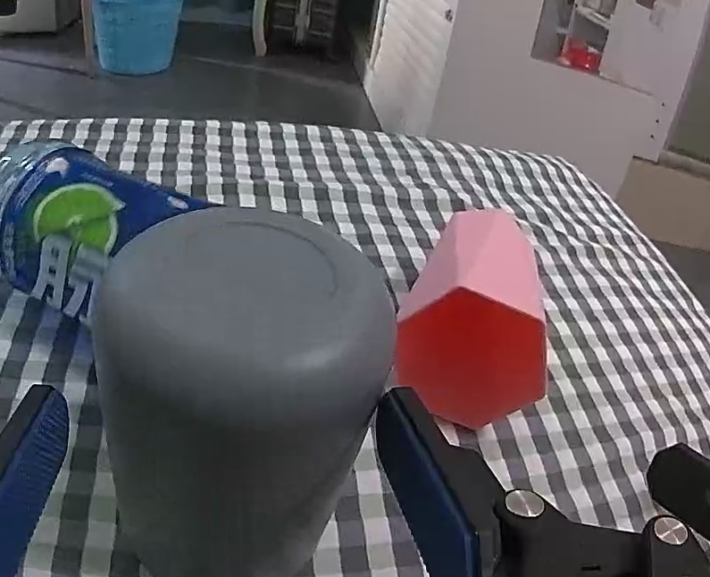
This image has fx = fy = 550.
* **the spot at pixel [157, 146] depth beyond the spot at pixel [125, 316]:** 247 millimeters
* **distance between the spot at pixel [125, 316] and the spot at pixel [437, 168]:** 328 millimeters
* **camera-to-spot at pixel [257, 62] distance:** 2027 millimeters
